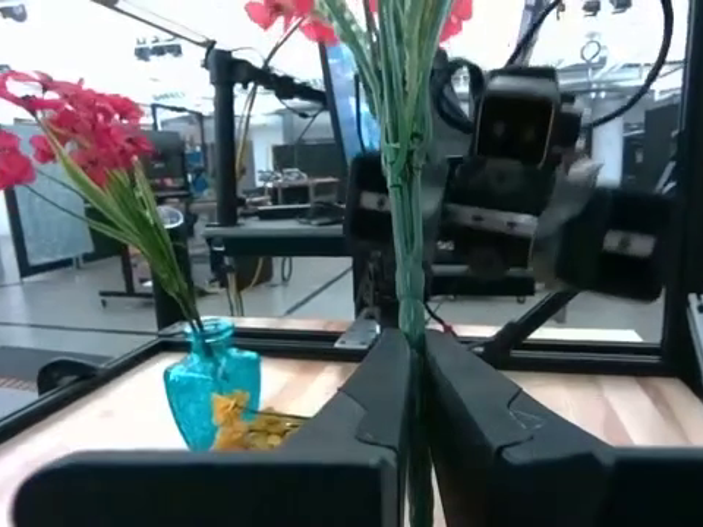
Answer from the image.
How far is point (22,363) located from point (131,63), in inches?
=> Approximately 116.5 inches.
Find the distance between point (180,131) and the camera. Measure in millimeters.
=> Approximately 4462 millimeters.
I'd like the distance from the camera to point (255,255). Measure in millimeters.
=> Approximately 1082 millimeters.
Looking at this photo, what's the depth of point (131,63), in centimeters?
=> Approximately 458.5 centimeters.
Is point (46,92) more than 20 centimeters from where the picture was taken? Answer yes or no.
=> Yes.
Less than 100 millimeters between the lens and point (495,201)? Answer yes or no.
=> No.
